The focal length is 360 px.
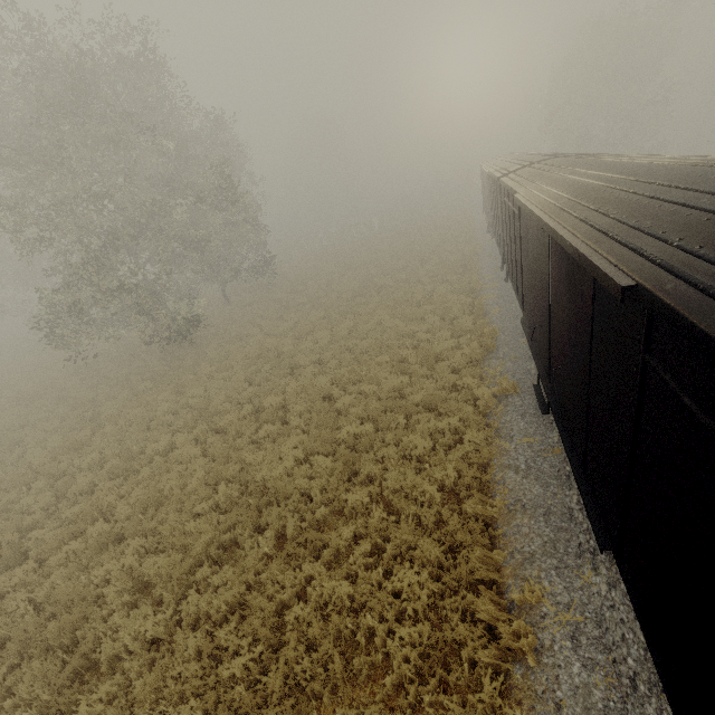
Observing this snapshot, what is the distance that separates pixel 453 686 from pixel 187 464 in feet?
30.4

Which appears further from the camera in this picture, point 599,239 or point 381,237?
point 381,237

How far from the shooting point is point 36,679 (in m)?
6.54

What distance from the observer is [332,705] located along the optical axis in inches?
212

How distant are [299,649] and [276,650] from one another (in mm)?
842

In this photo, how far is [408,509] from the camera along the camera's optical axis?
7816mm

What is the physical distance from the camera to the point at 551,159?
43.2 ft

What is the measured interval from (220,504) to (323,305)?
15.0 metres

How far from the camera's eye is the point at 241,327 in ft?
75.4

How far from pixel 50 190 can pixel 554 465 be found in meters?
21.6

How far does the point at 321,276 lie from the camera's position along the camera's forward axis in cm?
3002

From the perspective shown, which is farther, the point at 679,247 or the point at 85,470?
the point at 85,470

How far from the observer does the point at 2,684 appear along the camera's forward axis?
21.7 feet

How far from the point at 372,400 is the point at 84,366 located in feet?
70.0

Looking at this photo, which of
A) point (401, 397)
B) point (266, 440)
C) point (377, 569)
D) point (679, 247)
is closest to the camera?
point (679, 247)

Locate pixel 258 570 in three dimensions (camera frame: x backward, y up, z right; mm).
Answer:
(-7469, -4446, -2066)

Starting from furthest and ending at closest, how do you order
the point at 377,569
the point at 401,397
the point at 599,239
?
the point at 401,397 > the point at 377,569 > the point at 599,239

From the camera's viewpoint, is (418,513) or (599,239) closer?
(599,239)

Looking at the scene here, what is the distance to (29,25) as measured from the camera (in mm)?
14828

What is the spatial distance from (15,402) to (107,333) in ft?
21.3

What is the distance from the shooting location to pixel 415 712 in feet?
16.7

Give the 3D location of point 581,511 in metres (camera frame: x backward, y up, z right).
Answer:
(-6.47, -2.78, 4.05)
